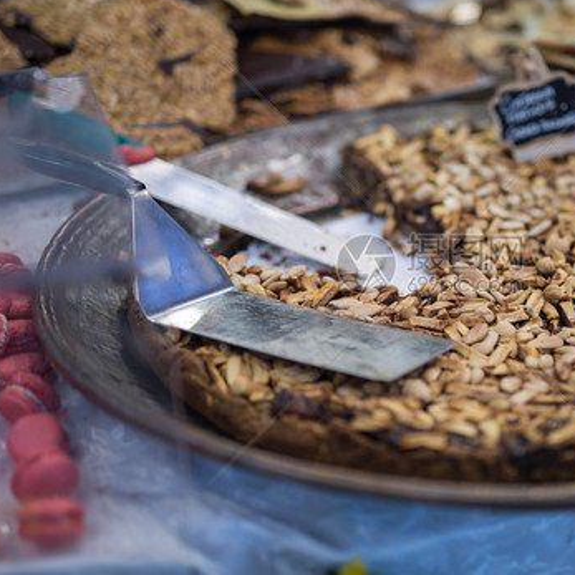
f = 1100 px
**What's the z-distance of the tart crust from the camera?**
I'd estimate 20.0 inches.

**Please tell me the depth of the metal cake server @ (216, 297) as seen from the camera.**
That's 23.2 inches.

**What's the difference between how far the seeded cracker @ (156, 62) is and how far the spot at pixel (481, 323) is from the camera?**
Around 8.6 inches deeper.

**Distance, the metal cake server @ (216, 297) to the dark chocolate piece @ (285, 70)?**
About 12.6 inches, straight-line.

**the depth at the dark chocolate piece @ (285, 70)?**
I'd say 33.9 inches.

**what depth is the spot at pixel (209, 91) at**
About 31.9 inches.

**Give me the range from the camera to the spot at pixel (478, 161).**
Maybe 30.2 inches.

**what is distance of the spot at pixel (363, 386) to the camera**
About 20.6 inches.

